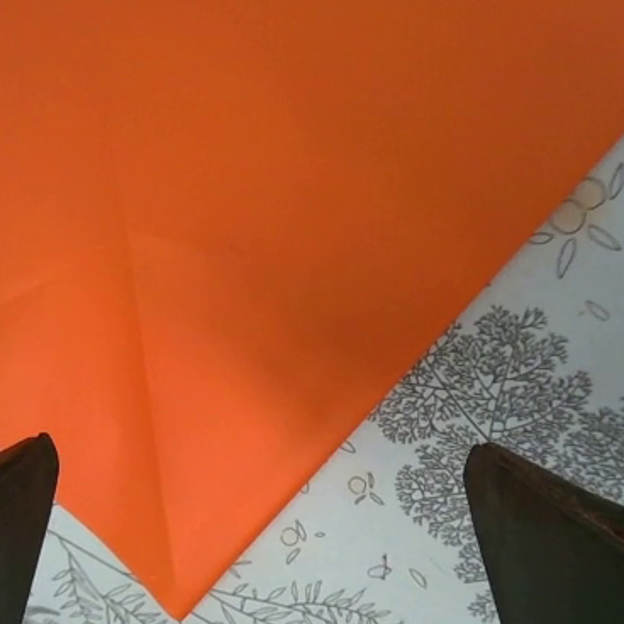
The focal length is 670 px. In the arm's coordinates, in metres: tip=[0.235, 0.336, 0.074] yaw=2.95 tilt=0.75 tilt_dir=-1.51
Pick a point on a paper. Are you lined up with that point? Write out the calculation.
Paper: at (158, 216)
Going straight down, the gripper lands at: (304, 404)
Gap right in the picture ≈ -0.047 m
Gap up in the picture ≈ 0.057 m
Picture right, in the arm's axes = (cos(yaw), sin(yaw)) = (cos(2.95), sin(2.95)) = (-0.982, 0.190)
Picture up, in the arm's axes = (-sin(yaw), cos(yaw)) = (-0.190, -0.982)
Move = gap right * picture right + gap up * picture up = -0.047 * (-0.982, 0.190) + 0.057 * (-0.190, -0.982) = (0.035, -0.065) m
Goal = tip + move = (0.235, 0.336) + (0.035, -0.065) = (0.270, 0.271) m
Distance to move = sqrt(0.035^2 + (-0.065)^2) = 0.074 m
Lined up (within 0.02 m)? 0.074 >= 0.02, so no
